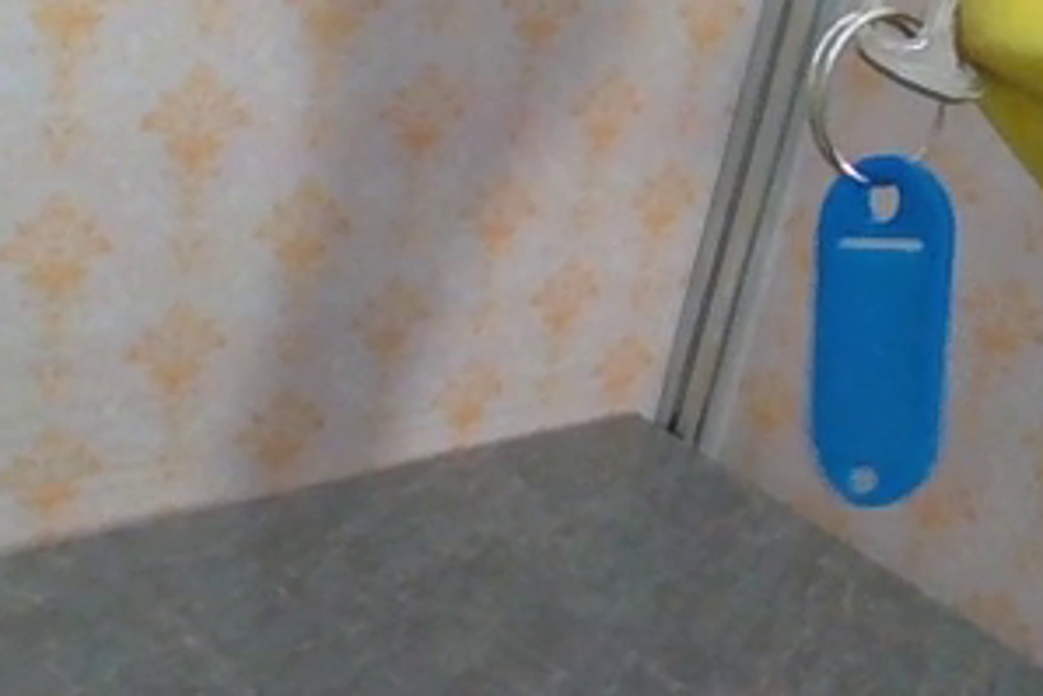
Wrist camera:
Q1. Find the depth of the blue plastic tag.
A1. Roughly 7.3 in

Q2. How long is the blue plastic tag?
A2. Roughly 1.9 in

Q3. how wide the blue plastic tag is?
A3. Roughly 0.7 in

